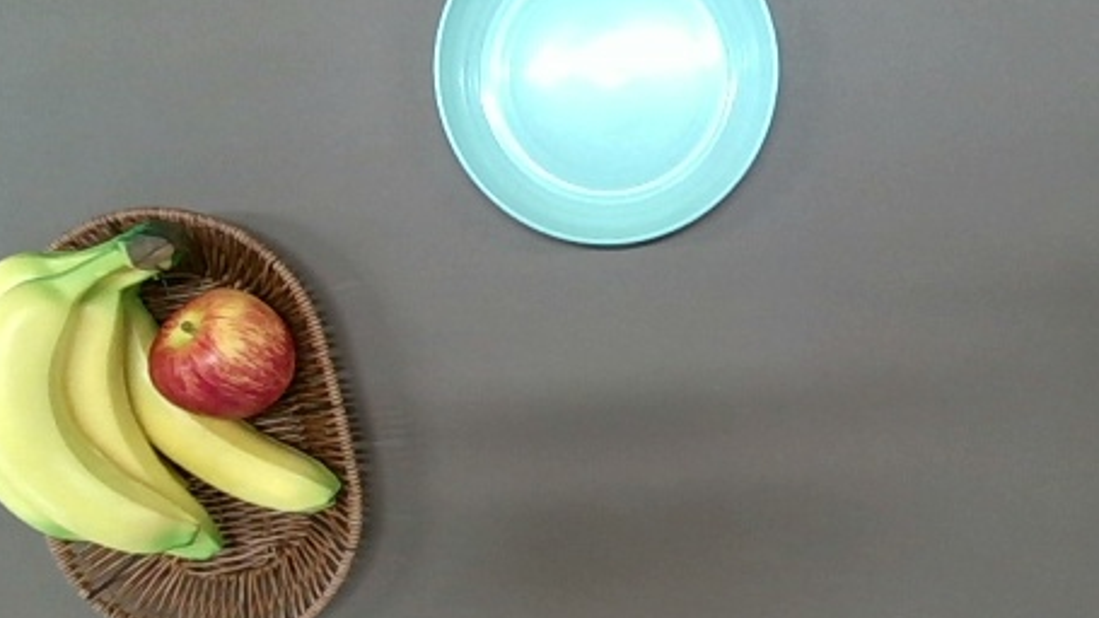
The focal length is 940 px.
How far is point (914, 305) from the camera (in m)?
0.566
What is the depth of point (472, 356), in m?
0.582
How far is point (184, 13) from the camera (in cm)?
56.5
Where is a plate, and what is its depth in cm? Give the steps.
Pixel: (602, 42)
Opposite edges: (435, 70), (776, 70)
Size in pixels = 776 - 435 = 341 px
Real size ≈ 19.6 cm
Depth = focal length · real size / size in pixels = 940 · 19.6 / 341 = 54.0 cm
